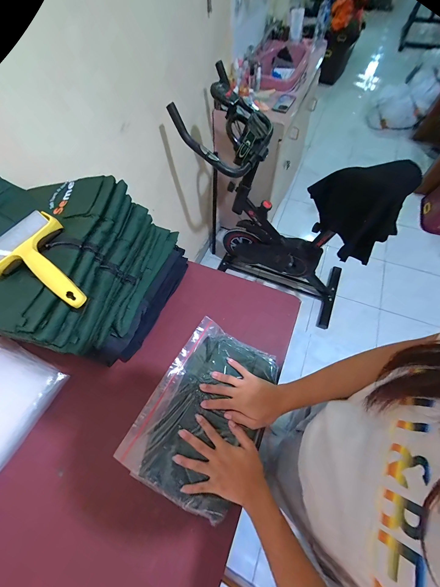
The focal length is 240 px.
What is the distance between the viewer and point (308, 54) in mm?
1609

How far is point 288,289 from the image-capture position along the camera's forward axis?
62.54 inches

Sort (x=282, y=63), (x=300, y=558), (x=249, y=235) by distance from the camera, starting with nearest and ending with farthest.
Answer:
(x=300, y=558)
(x=249, y=235)
(x=282, y=63)

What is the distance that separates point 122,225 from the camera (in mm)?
413

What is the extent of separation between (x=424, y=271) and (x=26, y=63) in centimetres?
248.4

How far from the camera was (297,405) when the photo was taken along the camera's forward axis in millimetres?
398

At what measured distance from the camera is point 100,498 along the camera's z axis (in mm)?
396

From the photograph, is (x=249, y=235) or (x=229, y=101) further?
(x=249, y=235)

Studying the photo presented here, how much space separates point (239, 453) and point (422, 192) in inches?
107.18

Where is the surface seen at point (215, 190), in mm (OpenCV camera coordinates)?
(-30, -650, 1508)

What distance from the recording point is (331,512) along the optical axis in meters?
0.22

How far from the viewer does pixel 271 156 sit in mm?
1354

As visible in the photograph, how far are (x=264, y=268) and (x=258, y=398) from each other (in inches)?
48.32

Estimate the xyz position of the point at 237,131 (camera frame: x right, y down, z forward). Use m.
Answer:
(0.072, -0.667, 0.989)

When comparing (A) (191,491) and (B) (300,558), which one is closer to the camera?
(B) (300,558)

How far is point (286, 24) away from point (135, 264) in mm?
2310

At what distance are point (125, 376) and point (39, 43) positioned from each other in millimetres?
1206

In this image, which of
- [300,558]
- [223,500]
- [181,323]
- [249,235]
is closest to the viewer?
[300,558]

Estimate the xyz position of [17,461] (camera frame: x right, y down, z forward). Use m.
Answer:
(-0.352, 0.291, 0.416)

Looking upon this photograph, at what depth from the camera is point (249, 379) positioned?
452mm

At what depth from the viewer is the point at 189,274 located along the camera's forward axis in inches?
23.55

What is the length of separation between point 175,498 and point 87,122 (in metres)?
1.31
